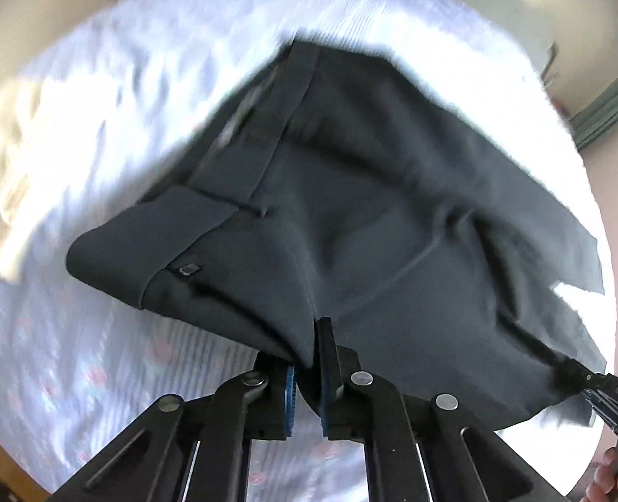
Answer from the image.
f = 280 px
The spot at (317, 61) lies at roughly 28.7 centimeters from the camera.
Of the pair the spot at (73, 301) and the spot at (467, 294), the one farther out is the spot at (467, 294).
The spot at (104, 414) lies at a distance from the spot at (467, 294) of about 33.4 centimeters.
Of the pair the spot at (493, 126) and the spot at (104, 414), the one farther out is the spot at (493, 126).
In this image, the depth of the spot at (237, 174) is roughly 21.2 centimeters.
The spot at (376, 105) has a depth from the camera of 26.3 centimeters.
